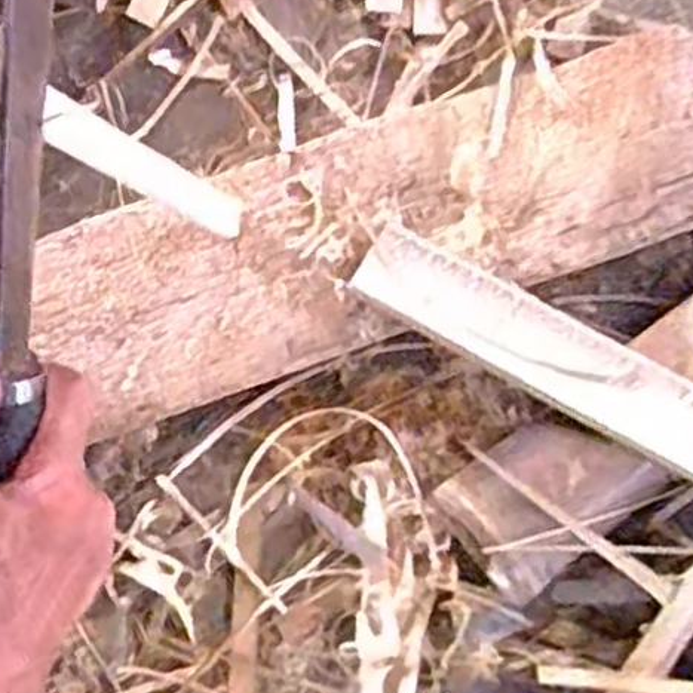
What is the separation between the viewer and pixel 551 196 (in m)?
0.586

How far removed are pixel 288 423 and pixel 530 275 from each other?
0.157 m

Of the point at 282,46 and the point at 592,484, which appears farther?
the point at 282,46

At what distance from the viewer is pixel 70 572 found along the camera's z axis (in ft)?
1.302

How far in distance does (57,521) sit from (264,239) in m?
0.223

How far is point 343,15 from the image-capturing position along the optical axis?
619mm

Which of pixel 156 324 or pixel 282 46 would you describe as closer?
pixel 156 324

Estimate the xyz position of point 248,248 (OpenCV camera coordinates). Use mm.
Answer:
(-55, -55, 557)

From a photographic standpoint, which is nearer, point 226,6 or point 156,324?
point 156,324

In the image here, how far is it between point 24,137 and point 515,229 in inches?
11.94

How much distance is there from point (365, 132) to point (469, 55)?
10.0 centimetres

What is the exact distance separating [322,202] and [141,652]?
10.78 inches

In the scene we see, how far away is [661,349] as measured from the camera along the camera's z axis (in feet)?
1.882

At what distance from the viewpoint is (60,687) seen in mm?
571

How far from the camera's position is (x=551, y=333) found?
55.3 cm

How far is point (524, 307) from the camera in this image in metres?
0.554

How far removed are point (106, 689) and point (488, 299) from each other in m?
0.304

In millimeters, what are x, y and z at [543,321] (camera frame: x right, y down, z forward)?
(102, -15, 553)

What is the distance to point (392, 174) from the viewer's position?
570mm

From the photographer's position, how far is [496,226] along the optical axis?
0.575 metres

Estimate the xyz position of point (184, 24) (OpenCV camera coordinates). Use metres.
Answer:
(-0.100, -0.200, 0.603)
